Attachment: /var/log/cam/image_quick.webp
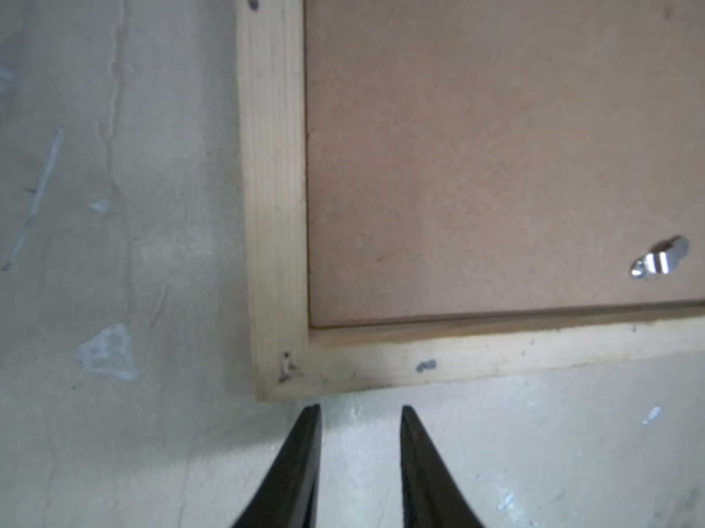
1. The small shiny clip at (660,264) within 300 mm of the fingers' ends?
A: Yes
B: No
A
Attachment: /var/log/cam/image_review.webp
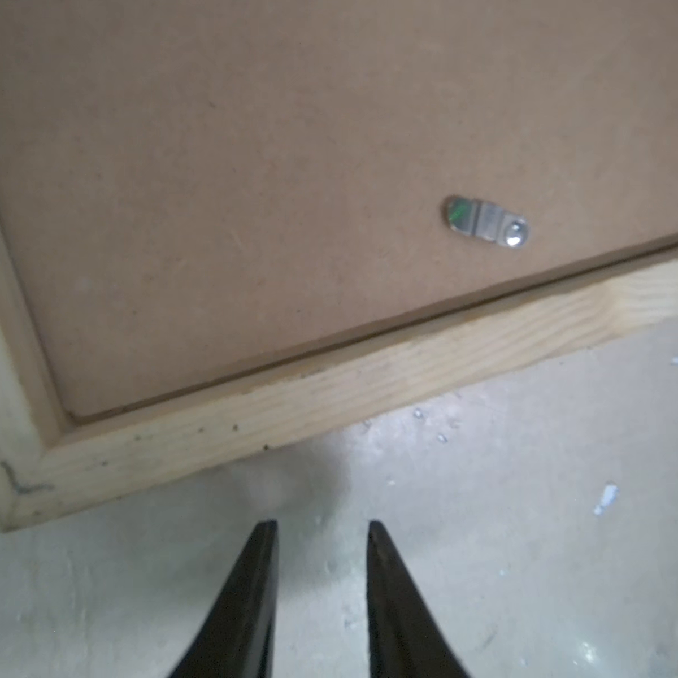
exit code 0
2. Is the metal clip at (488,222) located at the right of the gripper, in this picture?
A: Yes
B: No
A
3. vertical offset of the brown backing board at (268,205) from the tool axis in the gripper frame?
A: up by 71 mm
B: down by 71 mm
A
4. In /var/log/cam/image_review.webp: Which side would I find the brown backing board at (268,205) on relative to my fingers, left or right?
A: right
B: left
B
